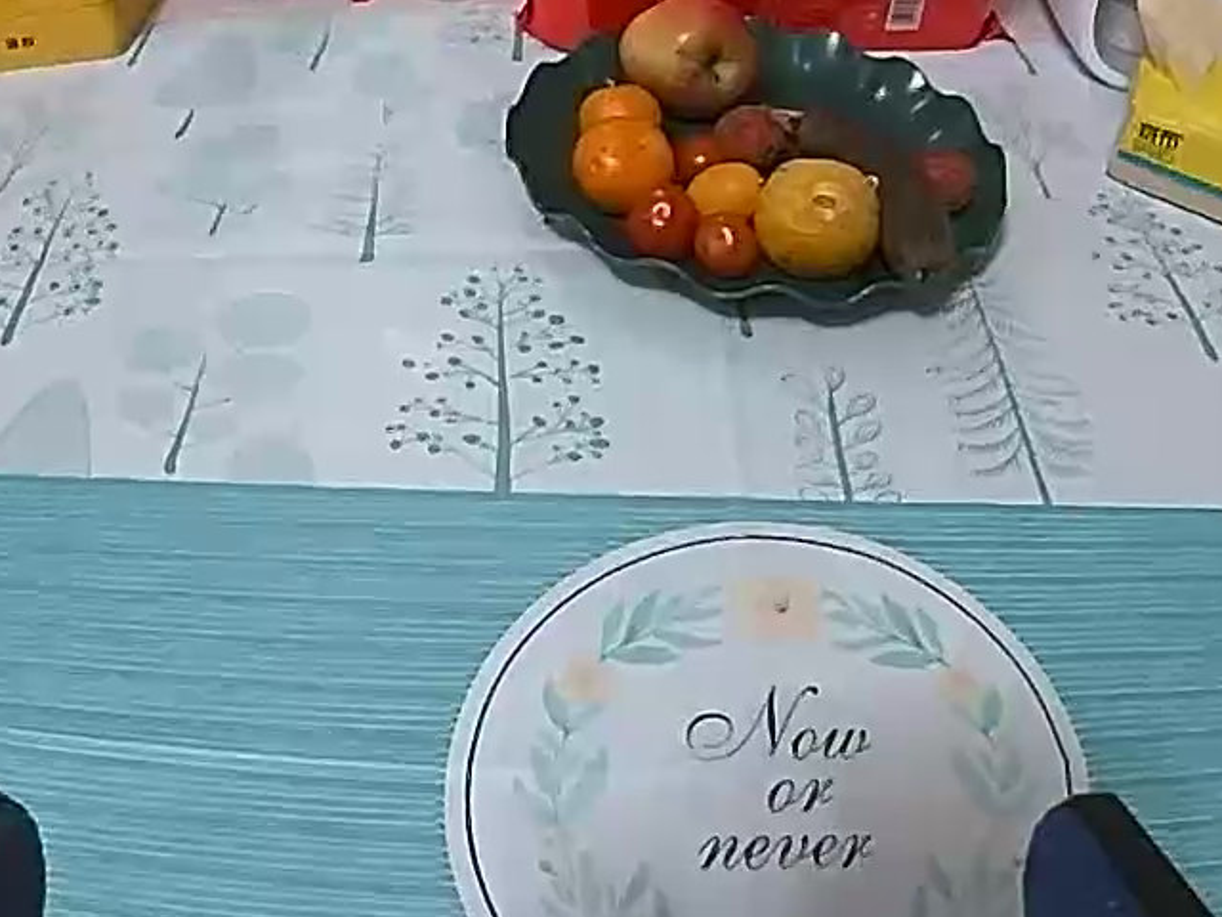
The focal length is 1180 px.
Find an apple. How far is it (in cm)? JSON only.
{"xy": [690, 52], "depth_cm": 55.0}
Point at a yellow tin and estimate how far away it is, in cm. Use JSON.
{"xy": [10, 0], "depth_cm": 64.2}
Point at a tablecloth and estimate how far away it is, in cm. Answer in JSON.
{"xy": [147, 663], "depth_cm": 38.5}
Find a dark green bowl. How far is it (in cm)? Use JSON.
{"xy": [911, 81], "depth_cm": 59.1}
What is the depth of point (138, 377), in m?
0.48
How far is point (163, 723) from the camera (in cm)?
37.0
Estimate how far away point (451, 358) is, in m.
0.48
